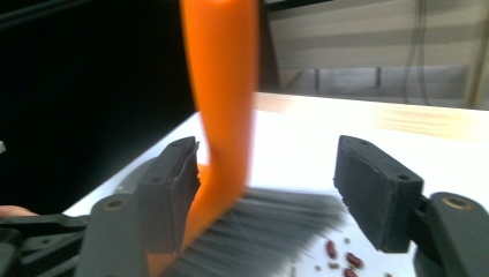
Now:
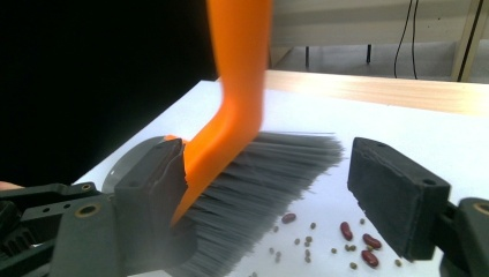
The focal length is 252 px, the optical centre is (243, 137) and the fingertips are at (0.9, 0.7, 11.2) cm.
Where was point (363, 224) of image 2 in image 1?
[348, 243]
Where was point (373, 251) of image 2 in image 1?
[354, 269]
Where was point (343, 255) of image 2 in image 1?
[326, 272]
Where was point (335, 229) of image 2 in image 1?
[320, 247]
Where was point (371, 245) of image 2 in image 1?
[353, 263]
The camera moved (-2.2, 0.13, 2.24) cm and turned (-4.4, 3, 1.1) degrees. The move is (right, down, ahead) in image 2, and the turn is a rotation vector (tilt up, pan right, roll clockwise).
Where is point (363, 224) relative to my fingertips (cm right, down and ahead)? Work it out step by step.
Match in image 1: (348, 243)
Lens distortion: small
With the camera's turn undone = (348, 243) rotated by (4.4, -3, -1.1) degrees = (332, 217)
Shift in x = 332 - 363 = -31 px
Pixels from centre = 332 - 243 = 89 px
Depth = (focal length * move right - pixels from centre * move ahead) / shift = (252 * (-2.2) - 89 * 2.24) / (-31) = (-554.4 - 199.36) / (-31) = -753.76 / (-31) = 24.3 cm
Right of the camera = (x - centre x) * depth / focal length = (363 - 243) * 24.3 / 252 = 11.6 cm
Down from the camera = (y - centre y) * depth / focal length = (224 - 137) * 24.3 / 252 = 8.4 cm
Offset = (right, down, depth) - fingertips = (11.6, 8.4, 24.3) - (0.9, 0.7, 11.2) = (10.7, 7.7, 13.1) cm
Between the fingers? no
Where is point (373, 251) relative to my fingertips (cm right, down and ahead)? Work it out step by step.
Match in image 1: (354, 269)
Lens distortion: small
With the camera's turn undone = (354, 269) rotated by (4.4, -3, -1.1) degrees = (337, 241)
Shift in x = 337 - 373 = -36 px
Pixels from centre = 337 - 243 = 94 px
Depth = (focal length * move right - pixels from centre * move ahead) / shift = (252 * (-2.2) - 94 * 2.24) / (-36) = (-554.4 - 210.56) / (-36) = -764.96 / (-36) = 21.2 cm
Right of the camera = (x - centre x) * depth / focal length = (373 - 243) * 21.2 / 252 = 10.9 cm
Down from the camera = (y - centre y) * depth / focal length = (251 - 137) * 21.2 / 252 = 9.6 cm
Offset = (right, down, depth) - fingertips = (10.9, 9.6, 21.2) - (0.9, 0.7, 11.2) = (10.0, 8.9, 10.0) cm
Between the fingers? no
